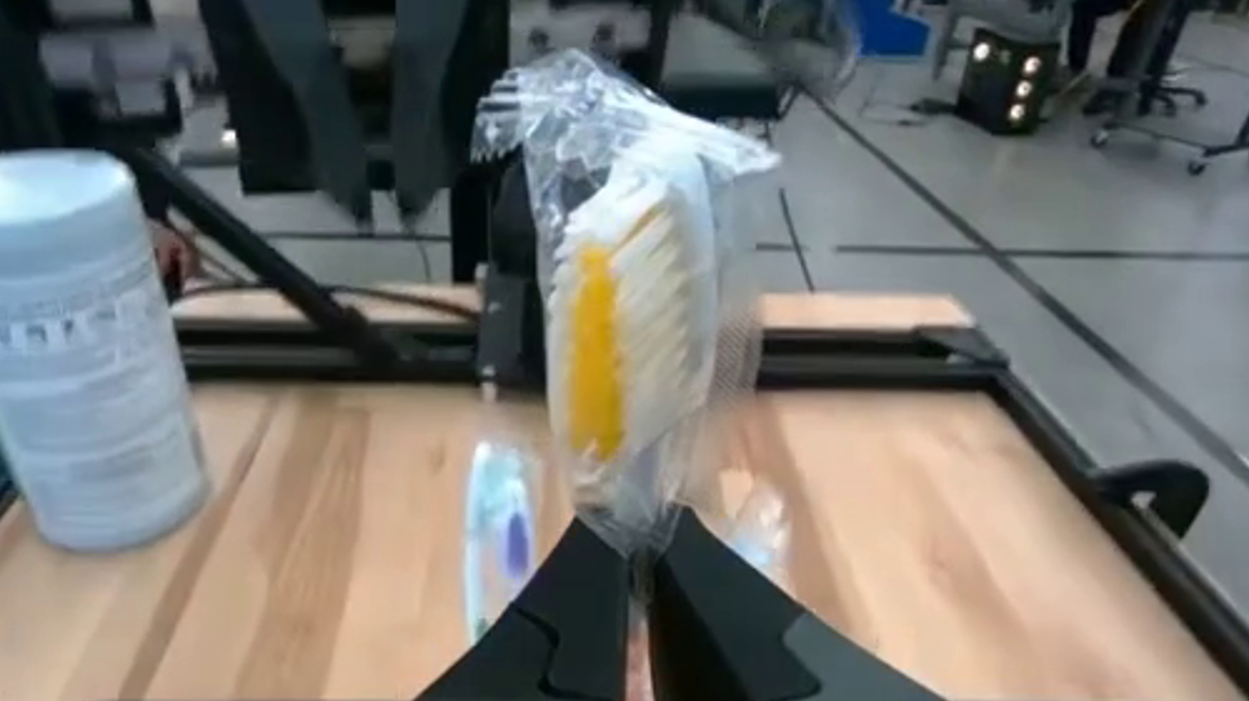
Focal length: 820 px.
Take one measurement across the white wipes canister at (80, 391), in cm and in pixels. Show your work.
Actual size ~ 23.0 cm
Opposite edges: (2, 156), (131, 543)
Size in pixels = sqrt((131 - 2)**2 + (543 - 156)**2) = 408 px
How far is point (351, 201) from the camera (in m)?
0.182
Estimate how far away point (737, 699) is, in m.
0.062
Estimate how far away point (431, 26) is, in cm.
20.6
